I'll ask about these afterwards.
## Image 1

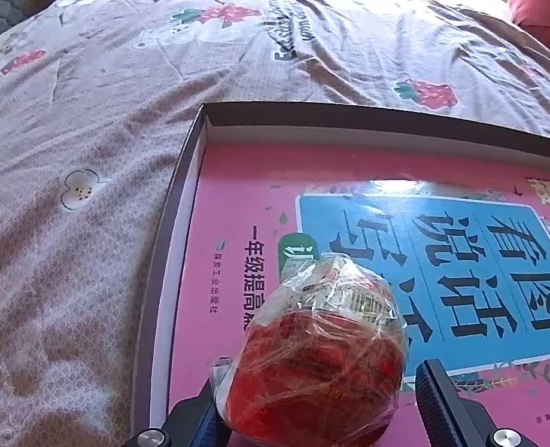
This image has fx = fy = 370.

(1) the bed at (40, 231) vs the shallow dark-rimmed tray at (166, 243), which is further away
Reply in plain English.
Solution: The bed is further away.
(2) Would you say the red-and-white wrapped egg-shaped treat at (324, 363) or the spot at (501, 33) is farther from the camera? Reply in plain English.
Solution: That's the spot at (501, 33).
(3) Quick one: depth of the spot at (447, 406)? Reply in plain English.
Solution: Close to 79 mm.
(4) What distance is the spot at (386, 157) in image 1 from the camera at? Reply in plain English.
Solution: The spot at (386, 157) in image 1 sits about 240 mm away.
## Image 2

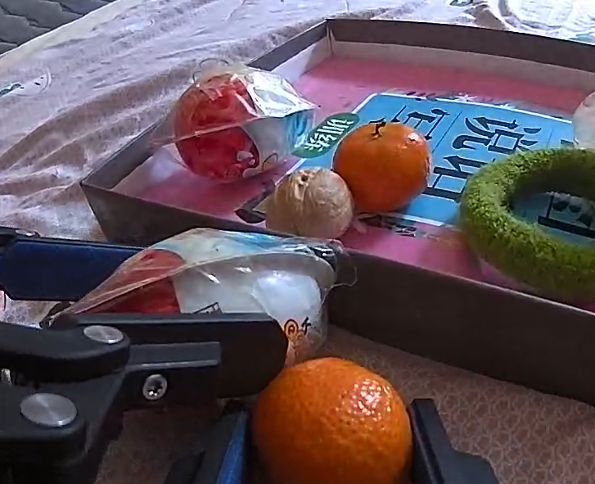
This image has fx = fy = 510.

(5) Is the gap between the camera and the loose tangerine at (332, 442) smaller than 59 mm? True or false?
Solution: false
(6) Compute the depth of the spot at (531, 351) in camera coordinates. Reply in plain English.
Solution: That's 121 mm.
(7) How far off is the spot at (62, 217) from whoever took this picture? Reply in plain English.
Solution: 257 mm.
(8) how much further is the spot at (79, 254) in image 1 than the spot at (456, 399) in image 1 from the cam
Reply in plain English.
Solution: By about 93 mm.
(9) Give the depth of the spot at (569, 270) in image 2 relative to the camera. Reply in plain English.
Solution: 134 mm or so.
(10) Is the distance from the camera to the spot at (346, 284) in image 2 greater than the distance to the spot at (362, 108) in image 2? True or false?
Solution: false
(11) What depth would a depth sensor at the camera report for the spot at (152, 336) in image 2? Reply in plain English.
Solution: It's roughly 95 mm from the lens.
